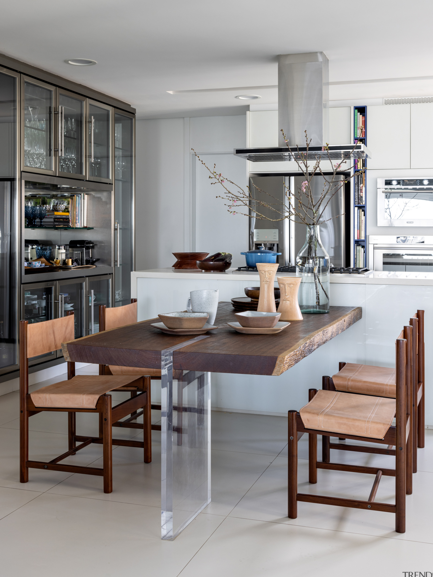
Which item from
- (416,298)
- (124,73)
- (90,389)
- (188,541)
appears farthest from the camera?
(124,73)

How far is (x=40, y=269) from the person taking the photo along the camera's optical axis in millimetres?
4507

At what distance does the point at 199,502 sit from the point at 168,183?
4.71 metres

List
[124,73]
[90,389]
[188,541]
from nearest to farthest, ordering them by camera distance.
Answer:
[188,541] < [90,389] < [124,73]

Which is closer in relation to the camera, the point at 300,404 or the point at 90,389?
the point at 90,389

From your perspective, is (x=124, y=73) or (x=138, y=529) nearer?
(x=138, y=529)

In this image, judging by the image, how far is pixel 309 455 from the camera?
2.47 metres

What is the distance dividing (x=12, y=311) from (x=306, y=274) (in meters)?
2.28

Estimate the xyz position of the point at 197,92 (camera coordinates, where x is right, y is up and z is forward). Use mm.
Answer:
(-170, 1753, 5187)

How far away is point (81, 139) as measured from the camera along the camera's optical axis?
4.89 metres

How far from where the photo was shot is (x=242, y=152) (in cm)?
398

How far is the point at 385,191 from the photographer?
5.35 meters

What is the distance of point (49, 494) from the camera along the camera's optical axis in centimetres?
242

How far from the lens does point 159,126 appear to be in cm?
648

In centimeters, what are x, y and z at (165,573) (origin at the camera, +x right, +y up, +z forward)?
(-16, -89, 182)

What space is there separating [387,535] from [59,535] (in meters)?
1.16

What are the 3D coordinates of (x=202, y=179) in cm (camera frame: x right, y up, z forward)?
(-15, 120, 642)

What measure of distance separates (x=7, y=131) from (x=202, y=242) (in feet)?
9.21

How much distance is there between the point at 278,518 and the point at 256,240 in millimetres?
3657

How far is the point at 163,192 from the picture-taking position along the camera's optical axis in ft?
21.4

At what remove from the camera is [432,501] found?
2.34 metres

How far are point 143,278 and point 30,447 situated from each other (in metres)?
1.25

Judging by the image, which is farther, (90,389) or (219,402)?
(219,402)
